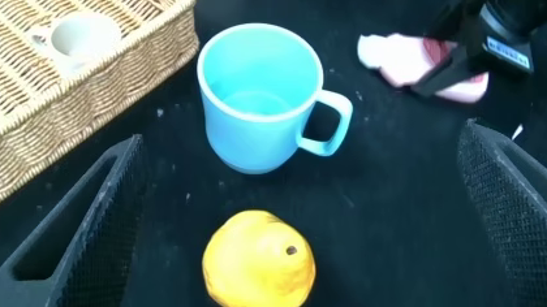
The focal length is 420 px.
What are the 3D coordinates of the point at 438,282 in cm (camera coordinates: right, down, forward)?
(12.2, 9.6, 31.1)

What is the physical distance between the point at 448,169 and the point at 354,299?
5.60 inches

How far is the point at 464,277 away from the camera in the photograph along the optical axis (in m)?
0.32

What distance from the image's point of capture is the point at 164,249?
302mm

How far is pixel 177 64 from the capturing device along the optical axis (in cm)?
37.5

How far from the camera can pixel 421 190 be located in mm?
348

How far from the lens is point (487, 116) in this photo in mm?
392

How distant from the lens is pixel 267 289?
0.24m

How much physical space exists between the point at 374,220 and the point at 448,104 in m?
0.14

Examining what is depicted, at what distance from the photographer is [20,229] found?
29.7cm

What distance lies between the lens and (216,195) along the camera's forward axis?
0.33 meters

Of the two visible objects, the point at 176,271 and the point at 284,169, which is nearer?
the point at 176,271

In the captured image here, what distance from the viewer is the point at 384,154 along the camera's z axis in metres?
0.36

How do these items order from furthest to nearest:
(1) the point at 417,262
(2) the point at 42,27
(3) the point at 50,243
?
(2) the point at 42,27, (1) the point at 417,262, (3) the point at 50,243

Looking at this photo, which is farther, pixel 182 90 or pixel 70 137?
pixel 182 90

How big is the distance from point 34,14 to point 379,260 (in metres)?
0.37

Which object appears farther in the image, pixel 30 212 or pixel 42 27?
pixel 42 27

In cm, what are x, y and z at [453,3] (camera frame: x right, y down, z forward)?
(15.7, -13.1, 36.6)

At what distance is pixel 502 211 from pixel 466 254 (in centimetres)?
25.4

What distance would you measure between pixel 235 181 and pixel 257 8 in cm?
19.3

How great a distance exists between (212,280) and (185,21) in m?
0.21

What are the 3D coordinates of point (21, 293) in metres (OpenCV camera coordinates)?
(-0.043, 0.024, 0.071)

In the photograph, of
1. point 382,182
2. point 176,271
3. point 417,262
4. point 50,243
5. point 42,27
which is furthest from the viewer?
point 42,27
